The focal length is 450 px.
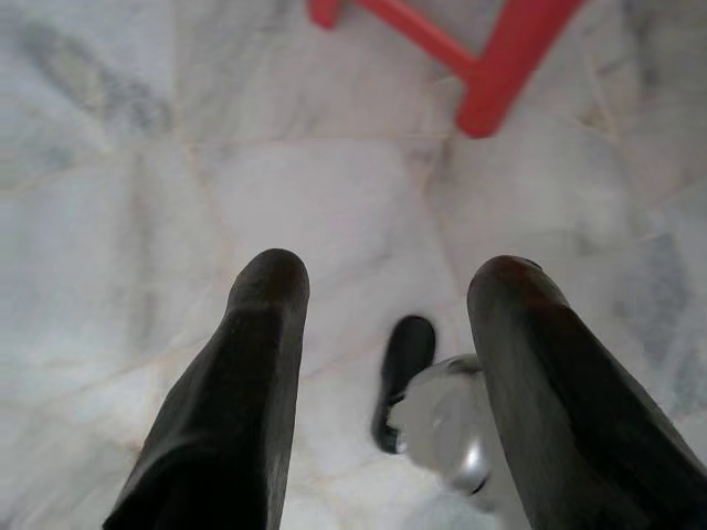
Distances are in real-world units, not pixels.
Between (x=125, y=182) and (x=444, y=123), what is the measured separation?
475mm

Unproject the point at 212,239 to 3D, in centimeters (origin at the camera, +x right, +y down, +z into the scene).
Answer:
(-20.7, -4.0, 64.6)

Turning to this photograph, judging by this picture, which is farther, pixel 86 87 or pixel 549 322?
pixel 86 87

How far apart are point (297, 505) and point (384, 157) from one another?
1.693 ft

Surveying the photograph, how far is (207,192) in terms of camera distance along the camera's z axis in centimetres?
64.8

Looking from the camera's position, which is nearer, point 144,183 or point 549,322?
point 549,322

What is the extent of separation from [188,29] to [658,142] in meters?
0.775

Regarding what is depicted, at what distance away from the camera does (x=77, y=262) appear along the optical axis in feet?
2.103

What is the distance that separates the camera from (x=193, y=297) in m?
0.642

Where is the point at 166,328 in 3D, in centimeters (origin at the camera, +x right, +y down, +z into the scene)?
(-27.1, 8.8, 64.0)

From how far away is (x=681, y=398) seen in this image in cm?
66.3

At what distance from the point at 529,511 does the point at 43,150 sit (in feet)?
2.549

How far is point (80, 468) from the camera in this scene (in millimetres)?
631

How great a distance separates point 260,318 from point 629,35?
3.204 feet

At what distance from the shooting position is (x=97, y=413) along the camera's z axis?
634 mm

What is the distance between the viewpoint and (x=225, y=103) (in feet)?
2.142

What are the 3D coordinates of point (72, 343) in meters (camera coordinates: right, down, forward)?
(-0.405, 0.110, 0.637)

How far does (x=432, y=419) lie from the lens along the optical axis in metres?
0.332

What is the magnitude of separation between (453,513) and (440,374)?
0.409 m

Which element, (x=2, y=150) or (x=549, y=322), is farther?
(x=2, y=150)

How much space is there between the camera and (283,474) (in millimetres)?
75
